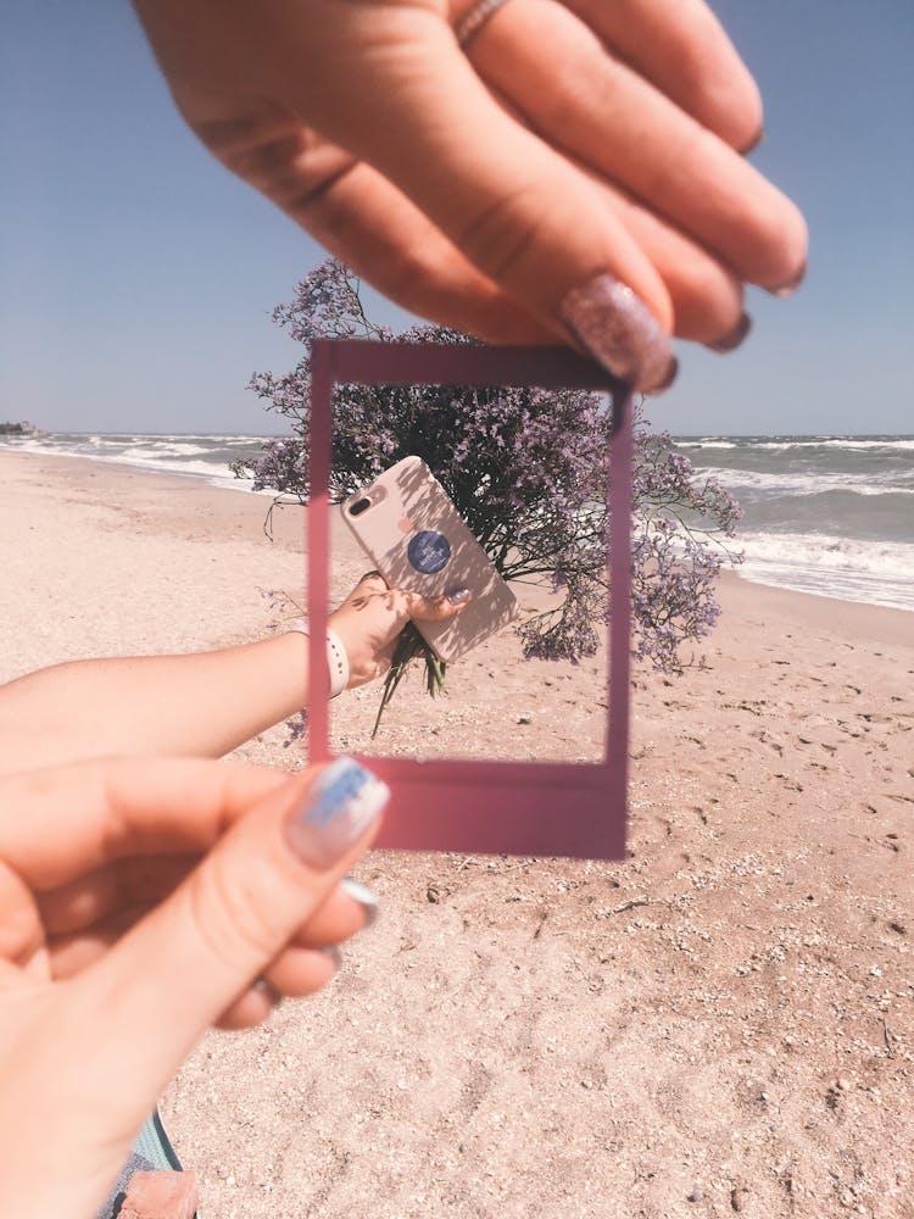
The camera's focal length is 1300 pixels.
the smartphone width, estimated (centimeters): 7.2
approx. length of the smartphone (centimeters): 14.4
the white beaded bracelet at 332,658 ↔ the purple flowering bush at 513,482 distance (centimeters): 20.9
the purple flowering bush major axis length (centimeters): 45.5
